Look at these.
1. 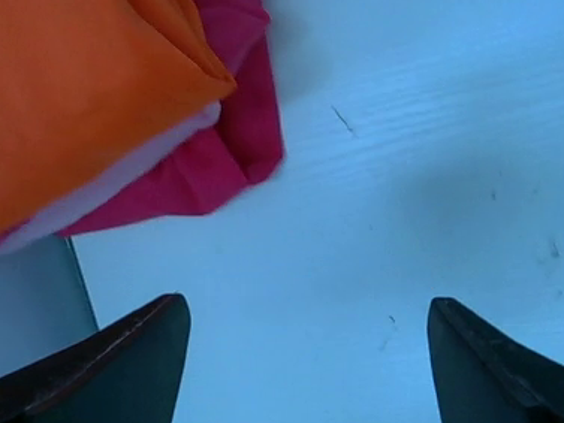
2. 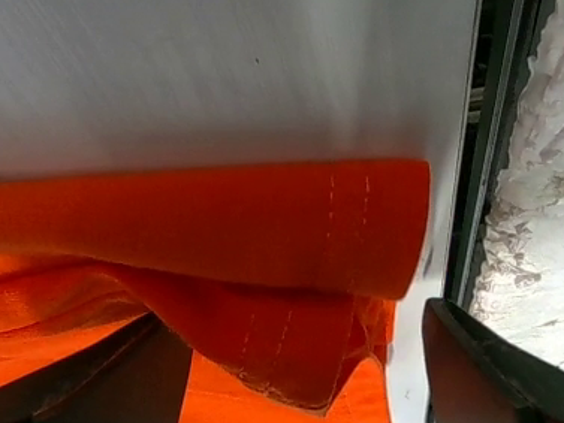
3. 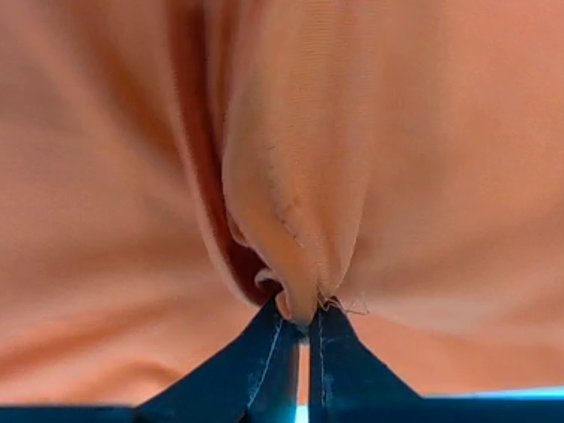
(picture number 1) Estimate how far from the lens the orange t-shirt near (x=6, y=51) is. 22.4 centimeters
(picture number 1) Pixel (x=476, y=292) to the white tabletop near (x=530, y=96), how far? 10.8 centimeters
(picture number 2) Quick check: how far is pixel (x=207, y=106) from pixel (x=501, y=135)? 5.3 centimeters
